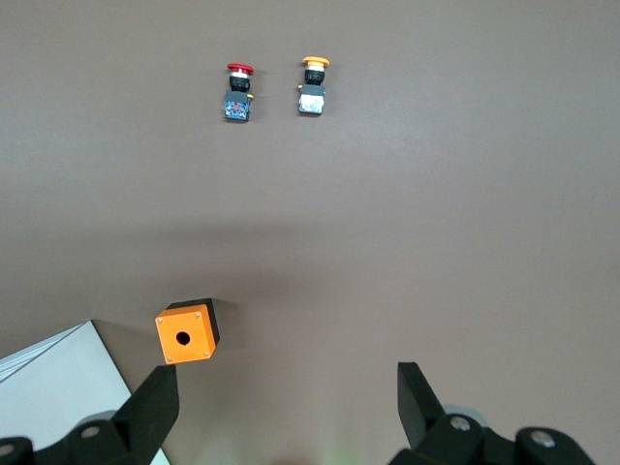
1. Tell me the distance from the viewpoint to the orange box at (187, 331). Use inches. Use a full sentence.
The camera sees the orange box at (187, 331) at a depth of 22.5 inches.
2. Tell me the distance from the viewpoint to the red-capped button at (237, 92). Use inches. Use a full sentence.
The camera is separated from the red-capped button at (237, 92) by 21.4 inches.
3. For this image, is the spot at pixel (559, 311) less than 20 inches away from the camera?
No
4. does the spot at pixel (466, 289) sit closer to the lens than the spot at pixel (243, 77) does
No
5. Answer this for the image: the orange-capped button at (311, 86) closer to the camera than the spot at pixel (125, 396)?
Yes
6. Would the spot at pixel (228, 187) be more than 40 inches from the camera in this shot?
No
